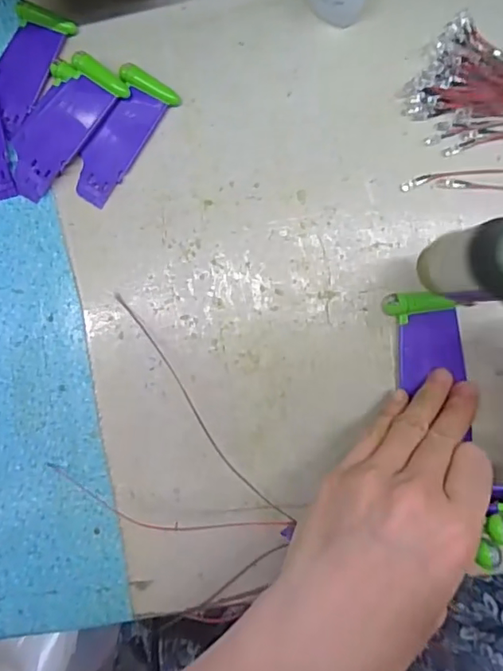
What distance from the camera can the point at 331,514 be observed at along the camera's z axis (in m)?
0.256

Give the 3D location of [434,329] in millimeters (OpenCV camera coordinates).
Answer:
(105, -6, 316)

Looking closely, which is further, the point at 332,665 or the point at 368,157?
the point at 368,157

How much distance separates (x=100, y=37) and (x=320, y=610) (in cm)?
34.4

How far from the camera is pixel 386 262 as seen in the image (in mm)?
321

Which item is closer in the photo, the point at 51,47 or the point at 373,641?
the point at 373,641

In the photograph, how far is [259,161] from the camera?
1.049ft

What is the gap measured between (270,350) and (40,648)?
486mm

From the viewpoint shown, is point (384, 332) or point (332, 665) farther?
point (384, 332)

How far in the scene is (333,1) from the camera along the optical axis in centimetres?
29.6

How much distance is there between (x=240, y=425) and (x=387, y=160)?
186mm

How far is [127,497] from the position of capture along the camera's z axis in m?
0.326

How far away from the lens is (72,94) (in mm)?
308

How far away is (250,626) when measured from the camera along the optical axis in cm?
24.3

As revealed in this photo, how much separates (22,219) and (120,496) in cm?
18.4

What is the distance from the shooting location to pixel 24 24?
1.015 feet

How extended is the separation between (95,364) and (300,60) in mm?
235

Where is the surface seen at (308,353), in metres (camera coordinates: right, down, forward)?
(0.033, 0.008, 0.324)

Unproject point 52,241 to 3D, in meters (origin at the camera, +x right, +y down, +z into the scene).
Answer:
(-0.130, -0.062, 0.322)

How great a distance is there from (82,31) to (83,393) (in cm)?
24.1

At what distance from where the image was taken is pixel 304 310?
1.059ft
